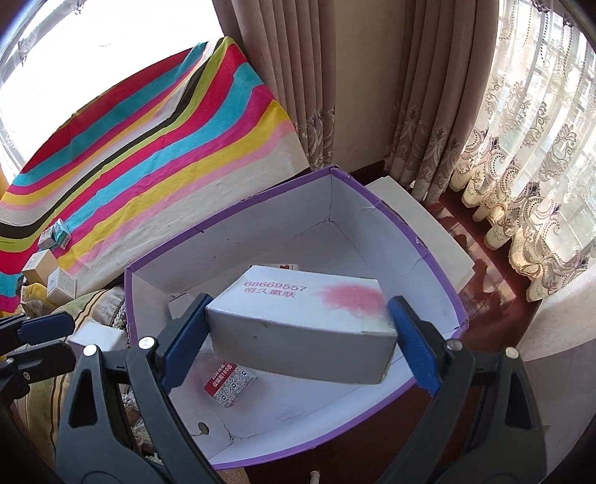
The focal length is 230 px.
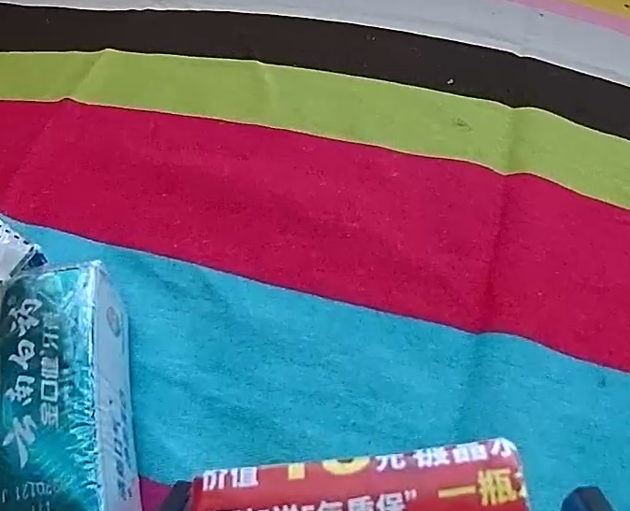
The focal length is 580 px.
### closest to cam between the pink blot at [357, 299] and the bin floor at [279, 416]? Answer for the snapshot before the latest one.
pink blot

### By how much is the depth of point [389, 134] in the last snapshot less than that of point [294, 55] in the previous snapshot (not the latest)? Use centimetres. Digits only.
22.3

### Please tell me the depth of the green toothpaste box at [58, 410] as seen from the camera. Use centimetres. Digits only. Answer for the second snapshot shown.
11.5

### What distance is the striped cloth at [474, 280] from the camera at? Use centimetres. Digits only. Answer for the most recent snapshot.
16.3

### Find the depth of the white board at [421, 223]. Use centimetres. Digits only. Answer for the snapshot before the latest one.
35.2

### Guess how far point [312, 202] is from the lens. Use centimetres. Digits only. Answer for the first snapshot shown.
31.1

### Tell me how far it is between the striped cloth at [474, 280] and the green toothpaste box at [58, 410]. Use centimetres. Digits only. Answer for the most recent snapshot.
11.7

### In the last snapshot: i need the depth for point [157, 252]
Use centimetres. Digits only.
17.8

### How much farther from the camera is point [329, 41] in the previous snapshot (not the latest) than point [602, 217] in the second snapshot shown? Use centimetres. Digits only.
27.6

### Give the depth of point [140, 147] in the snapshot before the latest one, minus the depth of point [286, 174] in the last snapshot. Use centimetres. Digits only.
18.6

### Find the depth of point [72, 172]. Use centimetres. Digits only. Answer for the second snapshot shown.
20.7

